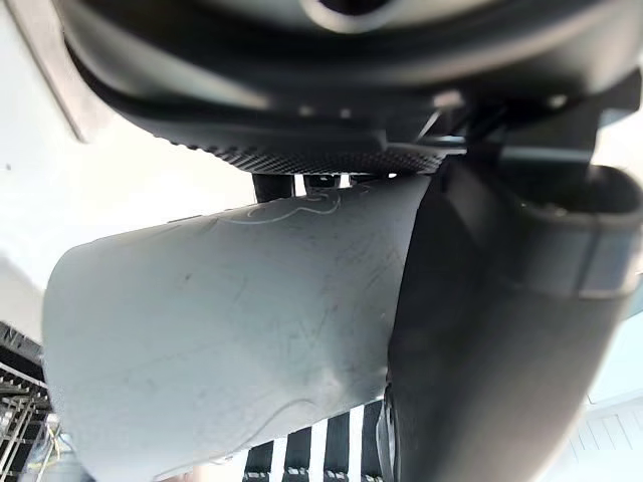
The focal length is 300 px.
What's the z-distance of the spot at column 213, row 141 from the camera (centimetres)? 5.7
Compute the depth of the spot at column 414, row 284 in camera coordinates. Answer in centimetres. 6.4
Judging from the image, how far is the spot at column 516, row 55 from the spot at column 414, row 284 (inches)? 1.6
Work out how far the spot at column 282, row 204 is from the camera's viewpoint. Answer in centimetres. 8.5
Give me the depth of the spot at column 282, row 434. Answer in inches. 2.9
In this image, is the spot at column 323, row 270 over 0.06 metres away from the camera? Yes.
